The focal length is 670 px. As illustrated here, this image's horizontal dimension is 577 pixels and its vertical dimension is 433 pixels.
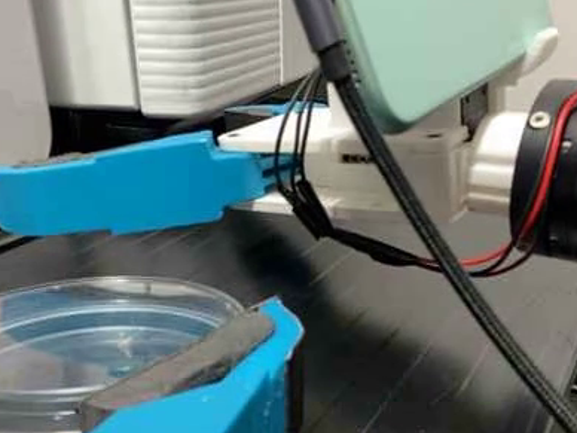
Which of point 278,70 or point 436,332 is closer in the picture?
point 436,332

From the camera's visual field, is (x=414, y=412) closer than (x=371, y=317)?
Yes

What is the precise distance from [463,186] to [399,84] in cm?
7.3

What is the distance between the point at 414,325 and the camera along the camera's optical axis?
24.3cm

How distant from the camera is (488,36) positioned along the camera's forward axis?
0.639 feet

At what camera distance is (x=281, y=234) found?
325 mm

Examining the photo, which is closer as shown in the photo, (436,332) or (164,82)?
(436,332)

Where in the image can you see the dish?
(91, 341)

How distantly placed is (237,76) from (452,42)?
0.900 feet

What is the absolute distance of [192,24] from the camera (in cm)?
37.4

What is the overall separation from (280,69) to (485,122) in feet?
0.99

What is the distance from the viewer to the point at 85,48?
394 mm

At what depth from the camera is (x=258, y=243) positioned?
31.5 centimetres

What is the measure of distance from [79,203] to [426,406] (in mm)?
139

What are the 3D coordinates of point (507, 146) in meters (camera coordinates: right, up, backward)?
(0.066, 0.021, -0.205)

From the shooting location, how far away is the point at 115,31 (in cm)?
38.4

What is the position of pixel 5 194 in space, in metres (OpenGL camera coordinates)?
(-0.104, 0.008, -0.246)

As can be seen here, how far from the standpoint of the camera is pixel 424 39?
16.2 cm
